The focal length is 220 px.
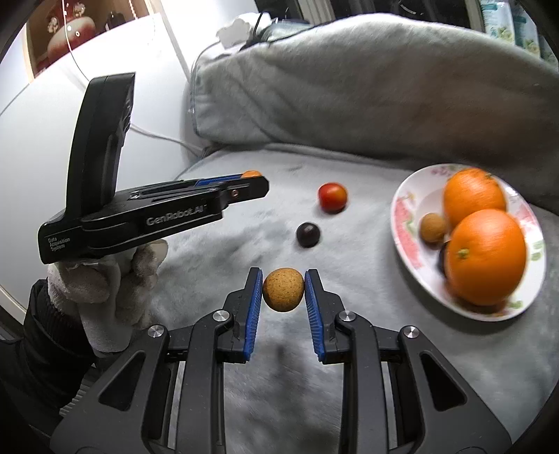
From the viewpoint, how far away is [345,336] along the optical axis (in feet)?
0.224

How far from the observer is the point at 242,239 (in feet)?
0.797

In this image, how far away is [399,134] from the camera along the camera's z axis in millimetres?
218

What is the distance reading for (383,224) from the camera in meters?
0.200

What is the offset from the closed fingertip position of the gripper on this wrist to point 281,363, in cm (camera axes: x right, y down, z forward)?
(-0.1, 6.9, 0.5)

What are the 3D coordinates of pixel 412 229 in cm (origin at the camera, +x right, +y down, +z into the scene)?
(11.6, 0.8, 16.5)

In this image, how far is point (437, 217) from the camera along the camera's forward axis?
0.152m

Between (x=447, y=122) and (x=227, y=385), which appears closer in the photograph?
(x=227, y=385)

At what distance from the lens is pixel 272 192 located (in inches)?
11.33

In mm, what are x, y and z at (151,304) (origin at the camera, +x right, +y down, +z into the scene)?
(-151, 98, 203)

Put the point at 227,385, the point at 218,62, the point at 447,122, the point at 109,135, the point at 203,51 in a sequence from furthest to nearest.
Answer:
the point at 203,51, the point at 218,62, the point at 447,122, the point at 227,385, the point at 109,135

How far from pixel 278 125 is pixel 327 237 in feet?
0.727

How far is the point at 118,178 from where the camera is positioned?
32.4cm

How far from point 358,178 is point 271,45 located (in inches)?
8.82

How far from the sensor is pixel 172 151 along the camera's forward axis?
1.337 ft

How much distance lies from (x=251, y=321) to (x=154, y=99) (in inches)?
17.97

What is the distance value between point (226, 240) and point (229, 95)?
0.278 meters

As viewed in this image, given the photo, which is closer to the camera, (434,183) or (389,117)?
(434,183)

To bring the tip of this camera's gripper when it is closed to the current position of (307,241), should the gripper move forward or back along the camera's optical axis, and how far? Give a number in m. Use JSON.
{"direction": "forward", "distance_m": 0.074}

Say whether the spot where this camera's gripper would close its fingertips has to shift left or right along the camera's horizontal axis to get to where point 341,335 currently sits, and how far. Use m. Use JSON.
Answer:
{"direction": "right", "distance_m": 0.021}

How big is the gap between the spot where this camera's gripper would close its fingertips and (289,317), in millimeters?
54

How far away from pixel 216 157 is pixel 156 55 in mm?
280

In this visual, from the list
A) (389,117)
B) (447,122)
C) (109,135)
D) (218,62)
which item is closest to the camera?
(109,135)

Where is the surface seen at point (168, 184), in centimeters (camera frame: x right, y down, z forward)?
(-10.0, -3.1, 17.0)

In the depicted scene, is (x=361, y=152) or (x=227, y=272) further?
(x=361, y=152)

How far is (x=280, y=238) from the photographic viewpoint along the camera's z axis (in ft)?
0.749

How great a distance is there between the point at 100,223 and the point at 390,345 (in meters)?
0.134
